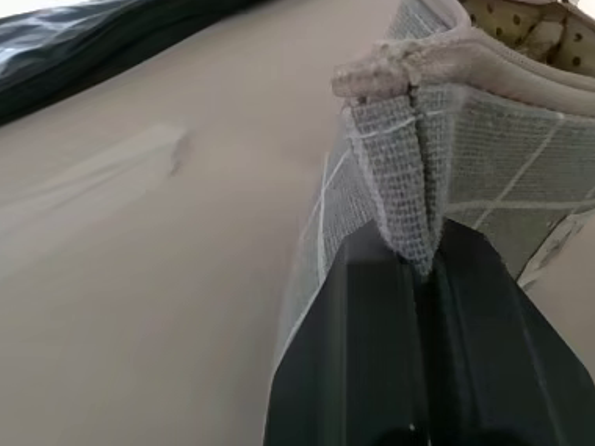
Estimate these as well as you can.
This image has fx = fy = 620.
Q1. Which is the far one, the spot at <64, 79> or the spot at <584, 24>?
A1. spot at <64, 79>

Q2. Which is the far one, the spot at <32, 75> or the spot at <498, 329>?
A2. spot at <32, 75>

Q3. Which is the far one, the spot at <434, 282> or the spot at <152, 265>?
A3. spot at <152, 265>

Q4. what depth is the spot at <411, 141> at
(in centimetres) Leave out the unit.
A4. 7.3

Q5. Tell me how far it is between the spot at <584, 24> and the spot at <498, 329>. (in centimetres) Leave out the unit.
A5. 13.1

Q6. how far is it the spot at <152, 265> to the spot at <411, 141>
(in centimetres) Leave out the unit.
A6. 19.7

